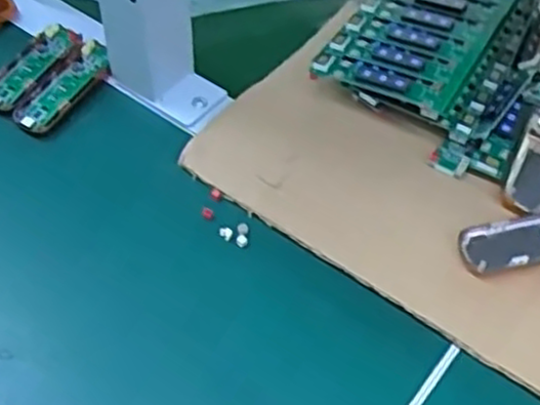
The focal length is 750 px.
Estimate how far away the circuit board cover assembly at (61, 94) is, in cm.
49.8
